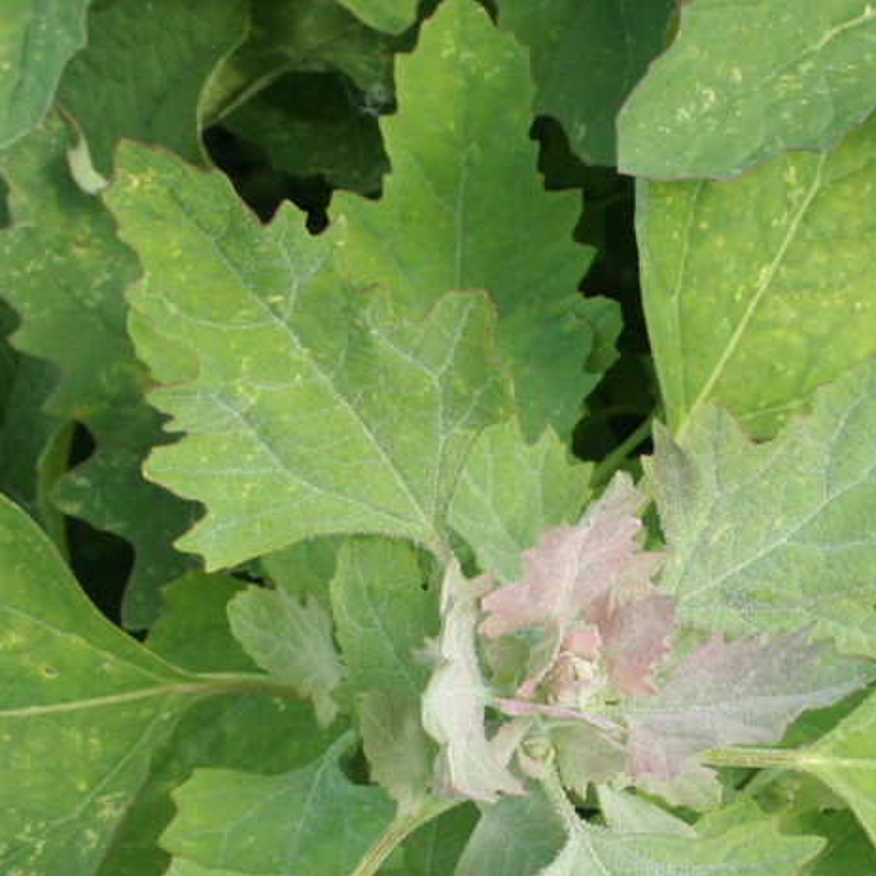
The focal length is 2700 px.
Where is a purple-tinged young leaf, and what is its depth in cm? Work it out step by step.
Location: (733, 700)
Edges: (627, 744), (869, 661)
Apparent size = sqrt((869 - 627)^2 + (744 - 661)^2) = 256 px
True size ≈ 2.3 cm
Depth = focal length * true size / apparent size = 2700 * 2.3 / 256 = 24.3 cm
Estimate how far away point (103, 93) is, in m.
0.32
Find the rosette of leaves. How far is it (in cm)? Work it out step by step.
Location: (606, 674)
Edges: (436, 665), (865, 678)
Apparent size = sqrt((865 - 436)^2 + (678 - 665)^2) = 429 px
True size ≈ 3.9 cm
Depth = focal length * true size / apparent size = 2700 * 3.9 / 429 = 24.5 cm
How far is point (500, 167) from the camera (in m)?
0.28
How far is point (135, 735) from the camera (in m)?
0.27
